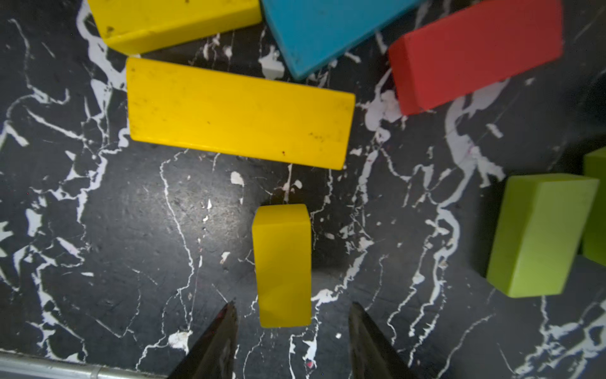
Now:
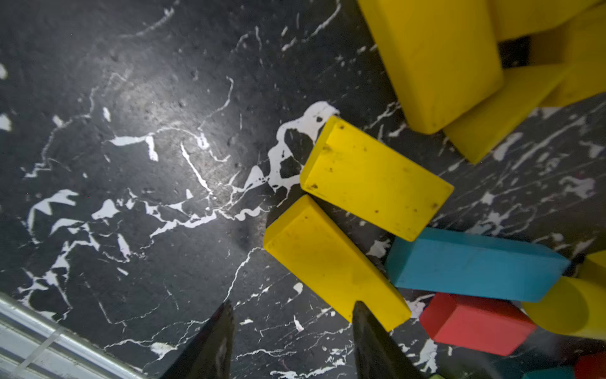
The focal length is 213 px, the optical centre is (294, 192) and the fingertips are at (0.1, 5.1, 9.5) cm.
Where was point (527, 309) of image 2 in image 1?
out of view
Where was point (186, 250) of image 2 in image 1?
[115, 214]
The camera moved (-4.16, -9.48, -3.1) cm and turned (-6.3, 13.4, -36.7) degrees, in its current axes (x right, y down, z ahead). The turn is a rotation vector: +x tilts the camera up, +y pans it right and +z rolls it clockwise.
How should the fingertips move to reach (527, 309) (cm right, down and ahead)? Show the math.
Same point in image 1: out of view, so can't triangulate
Depth by eye ≈ 13.0 cm
Right of the camera ≈ 14.4 cm
Down from the camera ≈ 6.7 cm
Offset = (right, down, depth) - fingertips = (14.4, 6.7, 13.0) - (0.1, 5.1, 9.5) = (14.3, 1.6, 3.5) cm
Between the fingers? no
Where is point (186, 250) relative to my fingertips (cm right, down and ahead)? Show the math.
Same point in image 1: (115, 214)
Lens distortion: small
With the camera's turn undone = (115, 214) rotated by (6.3, -13.4, 36.7) degrees = (43, 31)
Parallax in y = 31 - 250 = -219 px
Pixels from centre = 31 - 192 = -161 px
Depth = (focal length * move down - pixels from centre * move ahead) / parallax = (213 * (-9.48) - (-161) * (-3.1)) / (-219) = (-2019.24 - 499.1) / (-219) = -2518.34 / (-219) = 11.5 cm
Right of the camera ≈ -5.8 cm
Down from the camera ≈ 2.9 cm
Offset = (right, down, depth) - fingertips = (-5.8, 2.9, 11.5) - (0.1, 5.1, 9.5) = (-5.9, -2.2, 2.0) cm
Between the fingers? no
